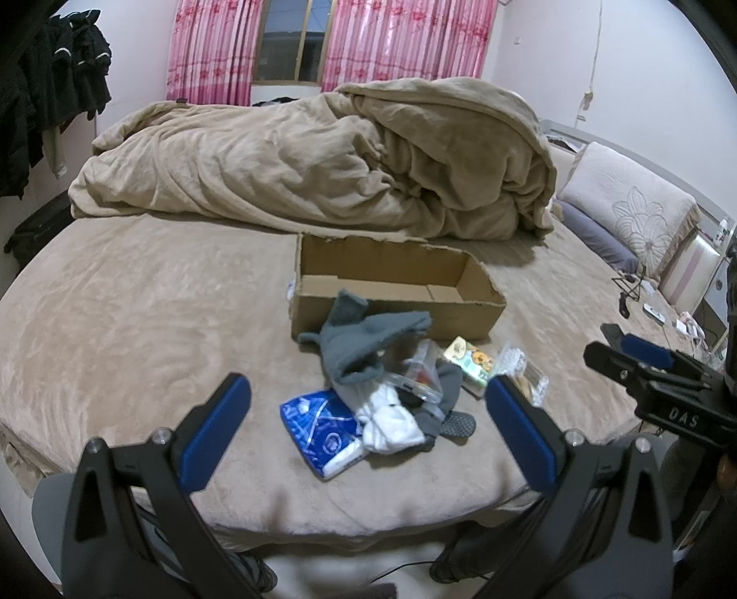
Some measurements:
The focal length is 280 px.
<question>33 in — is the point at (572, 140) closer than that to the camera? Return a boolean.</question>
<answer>false</answer>
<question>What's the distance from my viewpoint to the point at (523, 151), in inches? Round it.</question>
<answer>roughly 16 in</answer>
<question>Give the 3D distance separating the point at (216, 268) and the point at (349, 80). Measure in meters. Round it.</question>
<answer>roughly 2.63 m</answer>
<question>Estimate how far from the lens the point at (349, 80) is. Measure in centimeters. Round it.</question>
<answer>roughly 208 cm</answer>
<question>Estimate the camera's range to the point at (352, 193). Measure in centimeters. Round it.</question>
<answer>roughly 48 cm</answer>
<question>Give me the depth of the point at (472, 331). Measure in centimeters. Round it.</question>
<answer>roughly 34 cm</answer>
